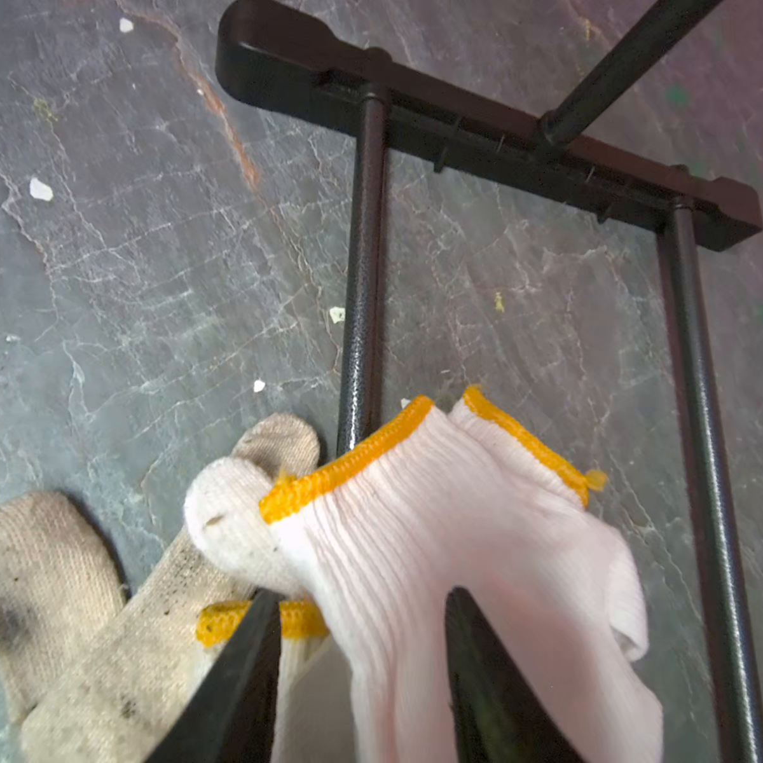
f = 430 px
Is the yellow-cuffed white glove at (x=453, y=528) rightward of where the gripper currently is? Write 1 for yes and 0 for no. 1
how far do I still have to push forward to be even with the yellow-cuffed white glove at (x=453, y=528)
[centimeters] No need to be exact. 3
